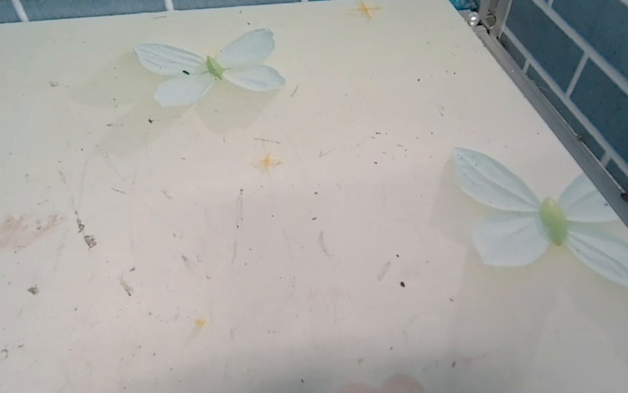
Input: Is the point at (232, 363) at less than 4in from the camera? Reply YES or NO.
Output: NO
Input: Could you estimate how far the point at (28, 78) is from the camera?
Output: 12.5in
Input: Who's closer to the camera, the point at (13, 219) or the point at (439, 322)?
Output: the point at (439, 322)
Input: Is the point at (516, 100) nearer to the point the photo was taken from than the point at (265, 363)? Reply YES or NO.
Output: NO
Input: What distance is the point at (386, 61) from the camera at?
Output: 13.4in
